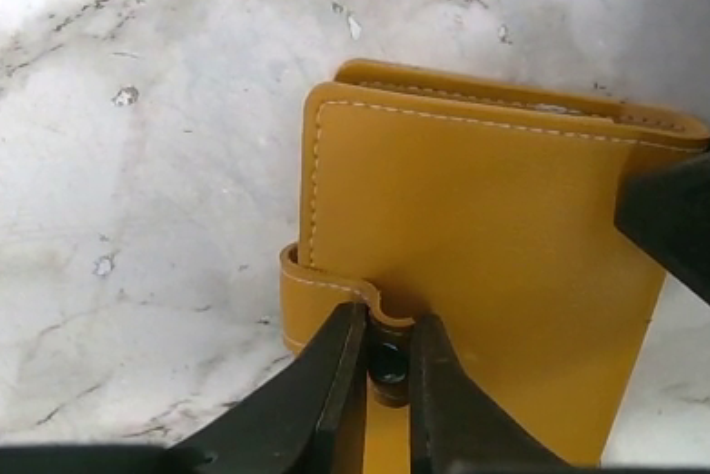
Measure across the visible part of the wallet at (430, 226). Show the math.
Physical size ≈ 7.6 cm
Edges: (300, 186), (656, 297)
Apparent size = √((656 − 300)² + (297 − 186)²) = 373 px
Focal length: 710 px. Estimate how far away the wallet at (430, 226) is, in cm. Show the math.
Depth = focal length × physical size ÷ apparent size = 710 × 7.6 ÷ 373 = 14.5 cm
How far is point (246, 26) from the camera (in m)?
0.141
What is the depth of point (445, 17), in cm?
13.8
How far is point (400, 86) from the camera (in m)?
0.142
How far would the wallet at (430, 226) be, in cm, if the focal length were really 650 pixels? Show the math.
Depth = focal length × physical size ÷ apparent size = 650 × 7.6 ÷ 373 = 13.2 cm
